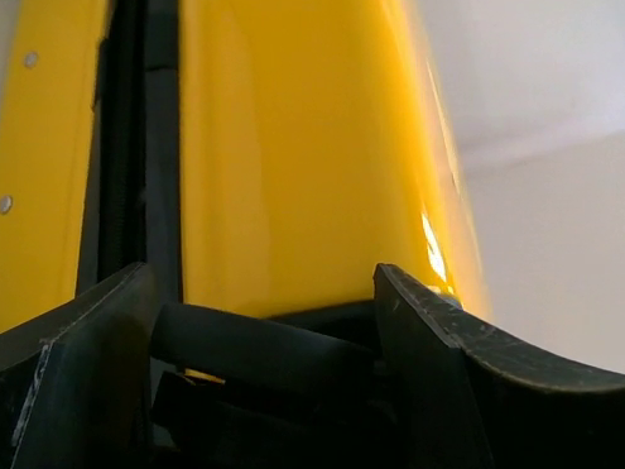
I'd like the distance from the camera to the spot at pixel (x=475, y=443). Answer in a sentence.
The spot at pixel (x=475, y=443) sits about 7.2 centimetres away.

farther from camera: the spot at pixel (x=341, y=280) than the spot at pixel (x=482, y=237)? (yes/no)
no

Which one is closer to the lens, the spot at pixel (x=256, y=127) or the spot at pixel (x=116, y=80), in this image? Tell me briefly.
The spot at pixel (x=256, y=127).

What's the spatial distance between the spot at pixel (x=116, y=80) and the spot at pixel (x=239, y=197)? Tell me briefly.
Best guess: 9.7 centimetres.

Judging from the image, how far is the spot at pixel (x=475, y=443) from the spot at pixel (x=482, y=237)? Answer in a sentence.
The distance is about 88.7 centimetres.

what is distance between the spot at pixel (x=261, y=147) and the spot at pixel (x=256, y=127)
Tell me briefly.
Roughly 0.9 centimetres in a straight line.

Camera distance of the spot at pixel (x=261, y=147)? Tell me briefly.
Around 17.7 centimetres.

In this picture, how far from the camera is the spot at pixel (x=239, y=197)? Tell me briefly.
Somewhere near 17.3 centimetres.

